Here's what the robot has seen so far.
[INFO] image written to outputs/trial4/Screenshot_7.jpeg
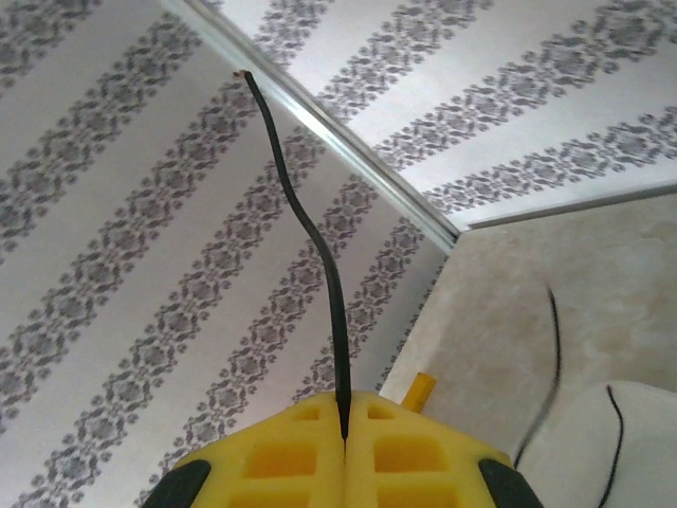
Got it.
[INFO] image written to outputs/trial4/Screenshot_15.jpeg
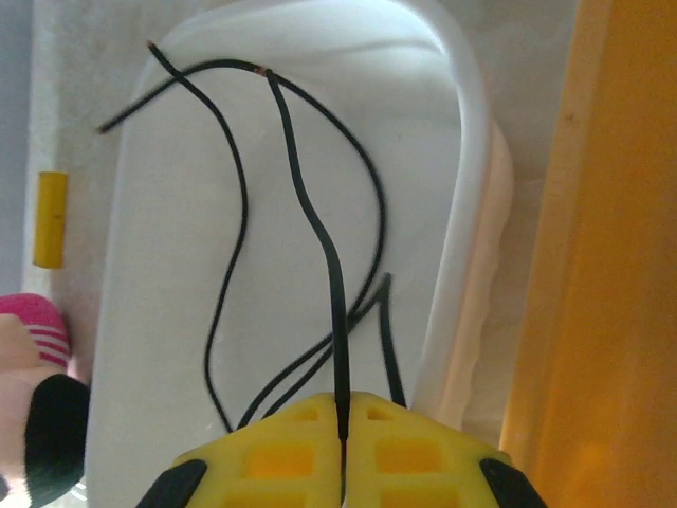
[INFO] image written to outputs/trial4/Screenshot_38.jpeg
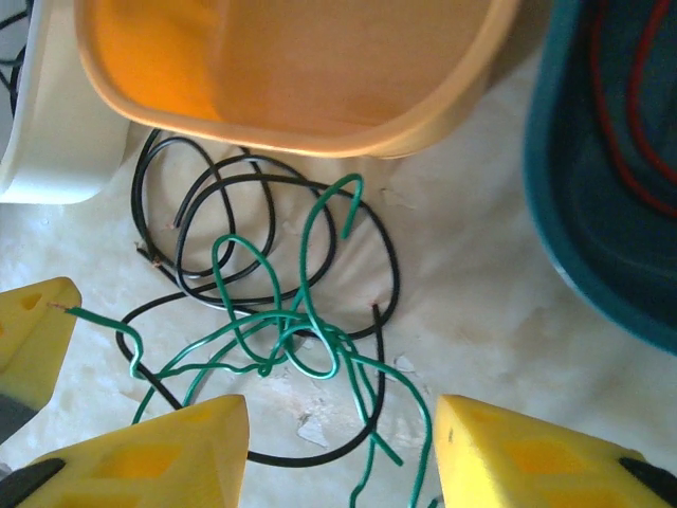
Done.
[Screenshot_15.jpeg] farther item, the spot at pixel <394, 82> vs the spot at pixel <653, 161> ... the spot at pixel <394, 82>
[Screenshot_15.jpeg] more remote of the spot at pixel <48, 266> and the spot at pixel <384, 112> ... the spot at pixel <48, 266>
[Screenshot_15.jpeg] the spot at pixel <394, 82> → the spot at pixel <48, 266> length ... 38 centimetres
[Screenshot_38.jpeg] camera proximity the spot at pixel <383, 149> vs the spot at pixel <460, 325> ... the spot at pixel <383, 149>
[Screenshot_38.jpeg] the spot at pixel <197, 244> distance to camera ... 22 centimetres
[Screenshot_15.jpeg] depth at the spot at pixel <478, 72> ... 9 centimetres
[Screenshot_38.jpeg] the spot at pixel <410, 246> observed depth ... 18 centimetres
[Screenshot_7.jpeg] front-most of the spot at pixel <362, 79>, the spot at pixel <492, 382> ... the spot at pixel <492, 382>
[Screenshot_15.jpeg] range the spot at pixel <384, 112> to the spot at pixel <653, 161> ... 9 centimetres
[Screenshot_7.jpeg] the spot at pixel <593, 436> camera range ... 36 centimetres
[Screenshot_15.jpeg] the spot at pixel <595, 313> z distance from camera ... 12 centimetres
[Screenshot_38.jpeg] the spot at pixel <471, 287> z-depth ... 17 centimetres
